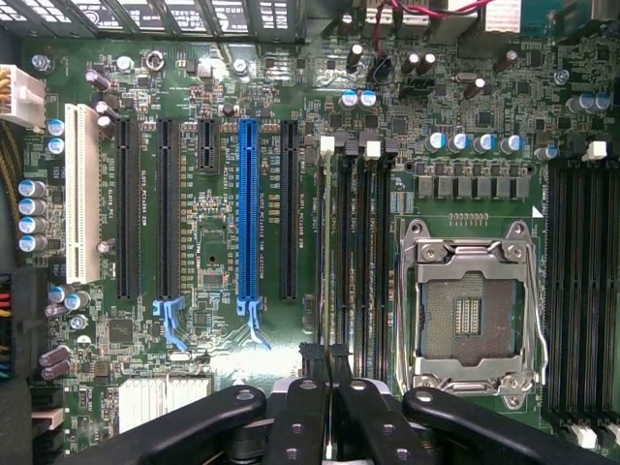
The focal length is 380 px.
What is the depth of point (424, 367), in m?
0.201
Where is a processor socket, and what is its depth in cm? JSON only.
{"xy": [470, 328], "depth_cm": 20.4}
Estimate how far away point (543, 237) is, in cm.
20.7
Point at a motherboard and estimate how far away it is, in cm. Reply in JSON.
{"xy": [248, 202], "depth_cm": 19.4}
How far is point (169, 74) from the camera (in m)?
0.196
